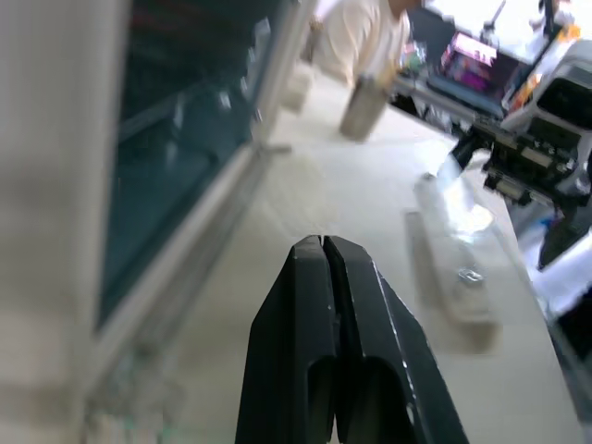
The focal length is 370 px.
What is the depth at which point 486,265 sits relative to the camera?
0.353 meters

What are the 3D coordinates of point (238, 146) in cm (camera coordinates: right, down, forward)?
(-4.9, -6.6, 31.2)

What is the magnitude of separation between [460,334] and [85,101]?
0.277m

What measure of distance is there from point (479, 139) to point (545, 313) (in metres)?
0.177

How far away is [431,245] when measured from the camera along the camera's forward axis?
348mm

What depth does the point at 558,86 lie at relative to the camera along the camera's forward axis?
0.763 ft

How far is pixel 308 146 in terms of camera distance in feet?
1.449

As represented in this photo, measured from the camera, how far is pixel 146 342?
0.178 m

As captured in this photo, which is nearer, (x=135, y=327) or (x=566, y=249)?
(x=135, y=327)

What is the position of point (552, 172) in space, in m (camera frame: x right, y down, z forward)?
(0.177, -0.035, 0.248)

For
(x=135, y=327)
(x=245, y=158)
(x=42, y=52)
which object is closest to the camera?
(x=42, y=52)

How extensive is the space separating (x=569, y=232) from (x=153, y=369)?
271 millimetres

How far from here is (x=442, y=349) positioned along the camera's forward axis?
251 mm

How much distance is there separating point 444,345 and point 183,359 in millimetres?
177

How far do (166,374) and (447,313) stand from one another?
0.207 m

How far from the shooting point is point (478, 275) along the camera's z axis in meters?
0.335

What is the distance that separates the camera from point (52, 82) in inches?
2.52

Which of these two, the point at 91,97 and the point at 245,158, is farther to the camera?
the point at 245,158

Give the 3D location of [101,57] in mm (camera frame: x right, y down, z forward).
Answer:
(-34, -29, 64)

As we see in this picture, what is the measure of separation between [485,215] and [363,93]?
0.717ft

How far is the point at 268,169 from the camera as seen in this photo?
14.05 inches

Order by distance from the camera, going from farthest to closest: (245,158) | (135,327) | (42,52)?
(245,158) → (135,327) → (42,52)

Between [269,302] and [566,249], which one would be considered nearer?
[269,302]
